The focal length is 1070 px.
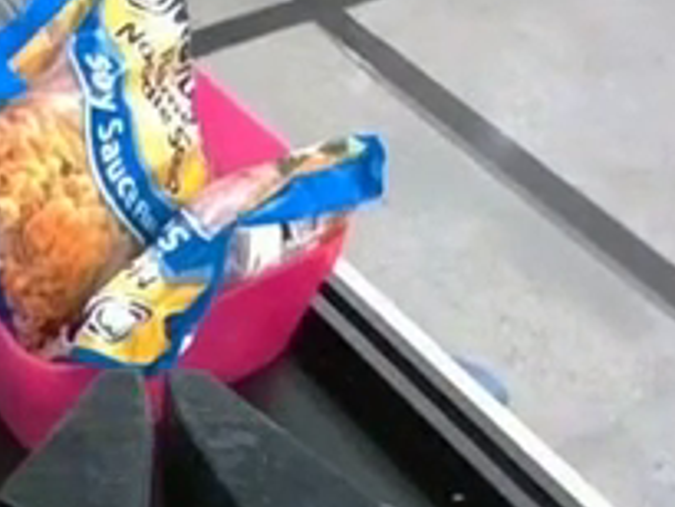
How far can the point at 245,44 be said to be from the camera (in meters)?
1.982

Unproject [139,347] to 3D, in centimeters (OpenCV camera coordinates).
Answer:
(-5.6, 2.7, 30.2)

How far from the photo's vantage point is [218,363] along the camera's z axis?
356mm

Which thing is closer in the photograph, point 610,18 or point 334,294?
point 334,294

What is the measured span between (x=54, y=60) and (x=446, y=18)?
1932 mm

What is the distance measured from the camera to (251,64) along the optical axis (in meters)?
1.945

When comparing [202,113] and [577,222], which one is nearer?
[202,113]

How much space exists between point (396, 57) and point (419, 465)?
1723 millimetres

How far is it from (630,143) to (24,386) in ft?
5.863

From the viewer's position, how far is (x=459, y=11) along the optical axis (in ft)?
7.167

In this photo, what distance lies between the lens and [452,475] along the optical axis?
0.371 m

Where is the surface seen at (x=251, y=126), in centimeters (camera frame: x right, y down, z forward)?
(-3.1, -4.5, 38.3)

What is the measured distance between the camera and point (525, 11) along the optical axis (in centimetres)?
222.4

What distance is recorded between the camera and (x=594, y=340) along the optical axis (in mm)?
1649

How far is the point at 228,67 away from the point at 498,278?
60.5cm

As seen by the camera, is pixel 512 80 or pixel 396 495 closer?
pixel 396 495

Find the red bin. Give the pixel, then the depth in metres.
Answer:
(251, 317), 0.350 metres

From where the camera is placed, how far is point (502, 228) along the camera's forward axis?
5.816ft
